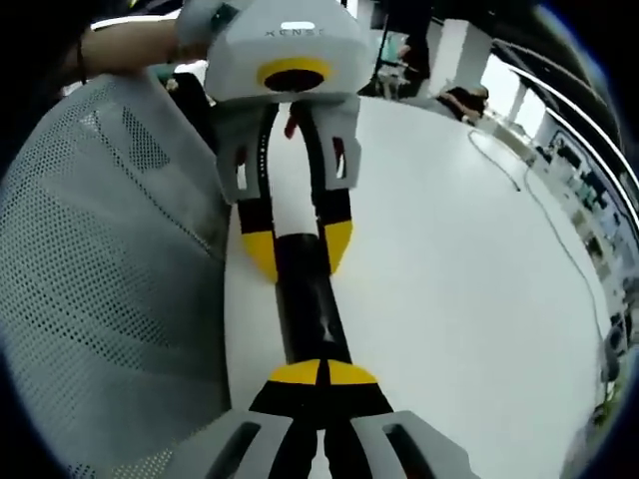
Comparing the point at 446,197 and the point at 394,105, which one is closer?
the point at 446,197

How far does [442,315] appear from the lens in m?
0.177

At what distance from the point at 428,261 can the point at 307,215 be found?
0.474 feet

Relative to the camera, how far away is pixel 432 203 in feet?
0.862

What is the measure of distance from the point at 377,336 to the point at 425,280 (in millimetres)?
80

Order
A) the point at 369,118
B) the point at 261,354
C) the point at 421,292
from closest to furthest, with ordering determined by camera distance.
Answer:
the point at 261,354, the point at 421,292, the point at 369,118

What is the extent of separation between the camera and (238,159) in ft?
0.396

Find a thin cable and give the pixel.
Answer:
(538, 201)

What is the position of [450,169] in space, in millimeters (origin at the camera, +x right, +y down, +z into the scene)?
(253, -168, 328)

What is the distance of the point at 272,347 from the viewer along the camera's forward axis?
0.156 metres

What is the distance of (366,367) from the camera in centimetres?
15.1

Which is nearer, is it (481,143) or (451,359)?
(451,359)

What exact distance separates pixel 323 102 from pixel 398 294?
17.1 cm

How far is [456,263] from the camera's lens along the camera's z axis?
21.1 cm

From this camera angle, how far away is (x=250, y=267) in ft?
0.634

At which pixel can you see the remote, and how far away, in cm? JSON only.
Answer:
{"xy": [305, 305], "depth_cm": 15.9}

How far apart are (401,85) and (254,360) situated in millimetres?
2390

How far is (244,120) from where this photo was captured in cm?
10.4

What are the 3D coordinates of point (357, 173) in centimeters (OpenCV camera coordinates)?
(2.6, -5.7, 13.7)
